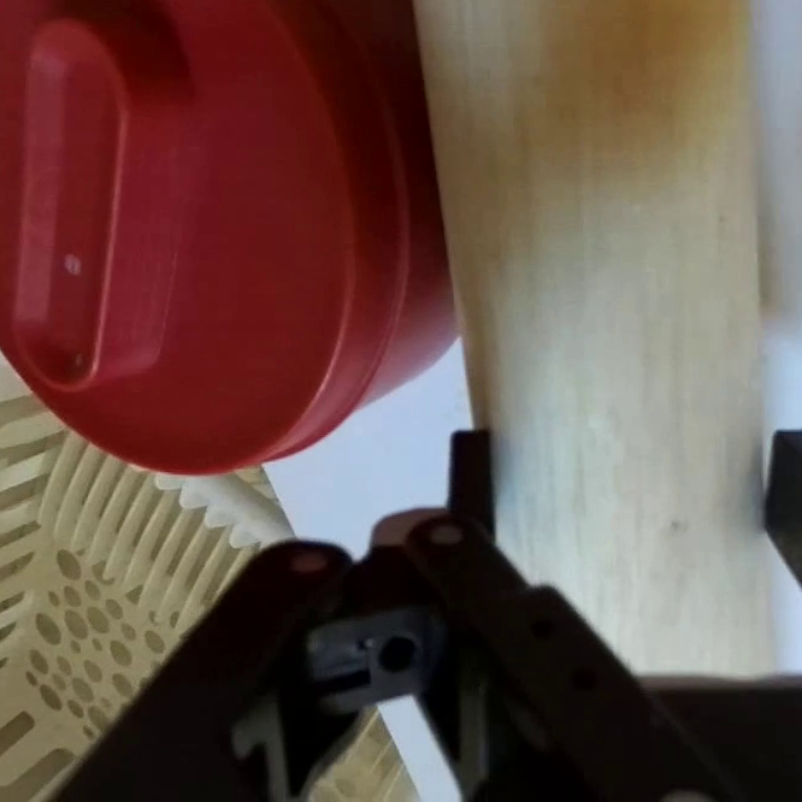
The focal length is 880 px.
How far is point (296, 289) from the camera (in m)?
0.167
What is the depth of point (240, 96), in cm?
15.8
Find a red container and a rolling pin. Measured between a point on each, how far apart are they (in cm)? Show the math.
Red container: pixel (176, 129), depth ≈ 16.2 cm
Rolling pin: pixel (583, 29), depth ≈ 14.0 cm
Difference across the image ≈ 7.3 cm
Depth difference = 16.2 − 14.0 = 2.2 cm
Total distance = √(difference across the image² + depth difference²) = √(7.3² + 2.2²) = 7.6 cm
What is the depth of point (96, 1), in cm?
16.8
